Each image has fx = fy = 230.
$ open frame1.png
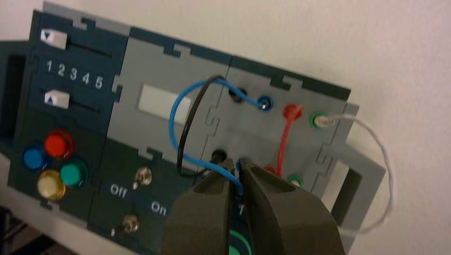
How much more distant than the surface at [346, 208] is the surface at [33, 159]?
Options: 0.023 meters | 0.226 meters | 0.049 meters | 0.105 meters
0.049 meters

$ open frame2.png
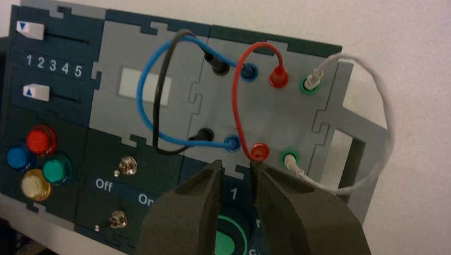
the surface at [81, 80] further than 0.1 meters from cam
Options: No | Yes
Yes

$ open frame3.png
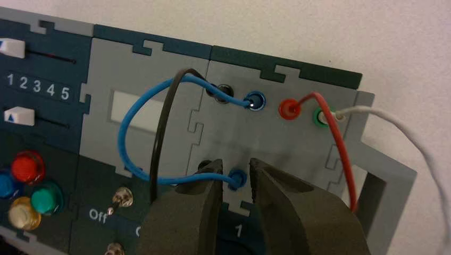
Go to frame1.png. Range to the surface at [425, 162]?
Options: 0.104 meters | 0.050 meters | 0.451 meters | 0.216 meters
0.216 meters

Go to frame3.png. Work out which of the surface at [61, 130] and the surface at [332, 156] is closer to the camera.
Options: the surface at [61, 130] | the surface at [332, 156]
the surface at [332, 156]

